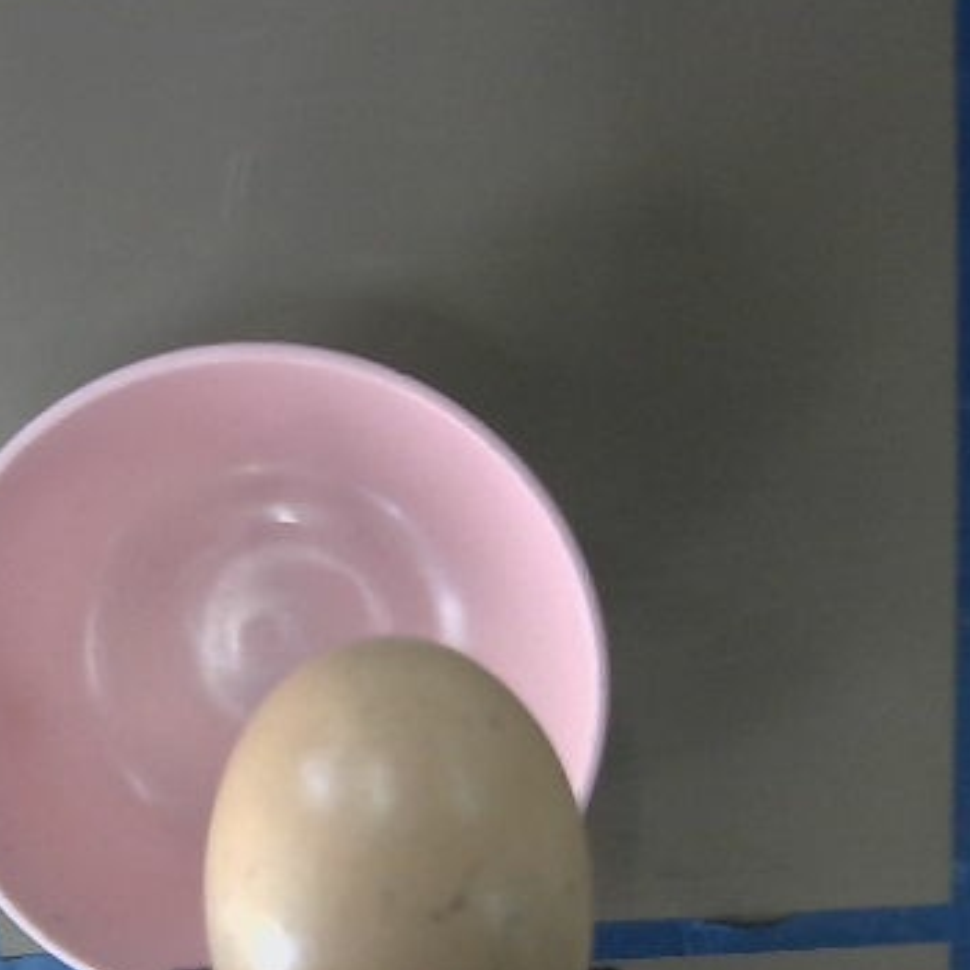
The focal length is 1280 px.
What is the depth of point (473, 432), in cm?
23.7
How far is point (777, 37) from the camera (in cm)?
26.9
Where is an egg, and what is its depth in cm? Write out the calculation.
Pixel: (399, 863)
Edge pixels: (205, 906), (590, 906)
Apparent size = 590 − 205 = 385 px
Physical size ≈ 4.5 cm
Distance from the camera = focal length × physical size / apparent size = 1280 × 4.5 / 385 = 15.0 cm
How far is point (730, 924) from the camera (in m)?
0.30
